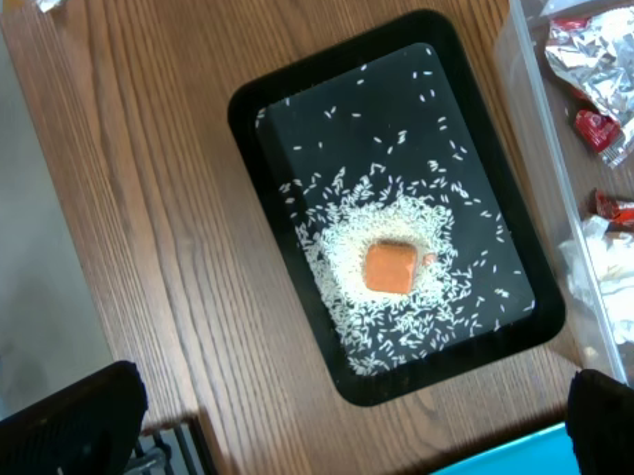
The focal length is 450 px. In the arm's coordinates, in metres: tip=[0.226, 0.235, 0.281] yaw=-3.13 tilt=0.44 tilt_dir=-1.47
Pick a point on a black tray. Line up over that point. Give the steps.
Black tray: at (425, 26)
Where the gripper would land: (370, 265)
Error right in the image ≈ 0.043 m
Error up in the image ≈ 0.195 m
Image right, in the arm's axes = (cos(yaw), sin(yaw)) = (cos(-3.13), sin(-3.13)) = (-1.000, -0.012)
Image up, in the arm's axes = (-sin(yaw), cos(yaw)) = (0.012, -1.000)
Move = error right · image right + error up · image up = 0.043 · (-1.000, -0.012) + 0.195 · (0.012, -1.000) = (-0.041, -0.196) m
New position = tip + move = (0.226, 0.235) + (-0.041, -0.196) = (0.185, 0.039) m
Length of the move = √((-0.041)² + (-0.196)²) = 0.200 m
Lined up to begin with (within 0.02 m)? 0.200 ≥ 0.02, so no
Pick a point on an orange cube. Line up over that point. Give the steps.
Orange cube: at (390, 260)
Where the gripper would land: (370, 265)
Error right in the image ≈ 0.016 m
Error up in the image ≈ 0.004 m
Image right, in the arm's axes = (cos(yaw), sin(yaw)) = (cos(-3.13), sin(-3.13)) = (-1.000, -0.012)
Image up, in the arm's axes = (-sin(yaw), cos(yaw)) = (0.012, -1.000)
Move = error right · image right + error up · image up = 0.016 · (-1.000, -0.012) + 0.004 · (0.012, -1.000) = (-0.016, -0.004) m
New position = tip + move = (0.226, 0.235) + (-0.016, -0.004) = (0.210, 0.231) m
Length of the move = √((-0.016)² + (-0.004)²) = 0.016 m
Lined up to begin with (within 0.02 m)? 0.016 < 0.02, so yes
